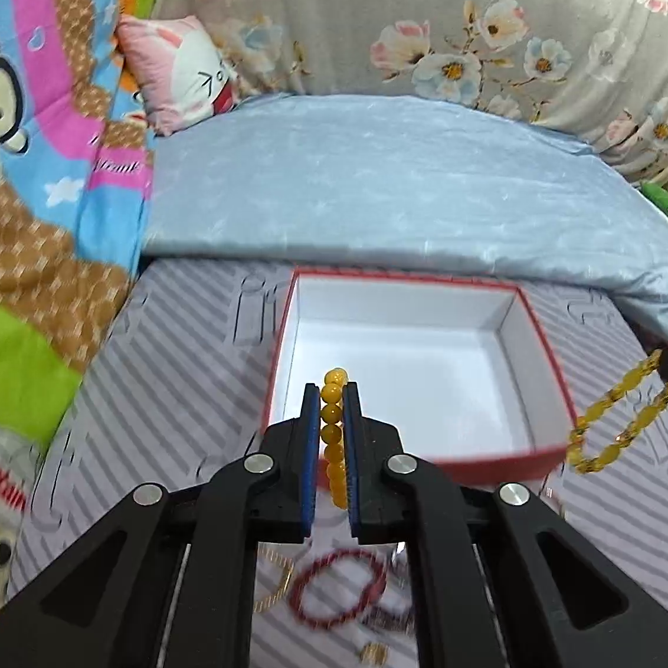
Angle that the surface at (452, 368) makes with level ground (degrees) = 1
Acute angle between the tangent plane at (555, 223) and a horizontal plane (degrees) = 1
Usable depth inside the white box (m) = 0.06
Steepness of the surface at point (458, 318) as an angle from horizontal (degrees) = 85
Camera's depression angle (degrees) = 47
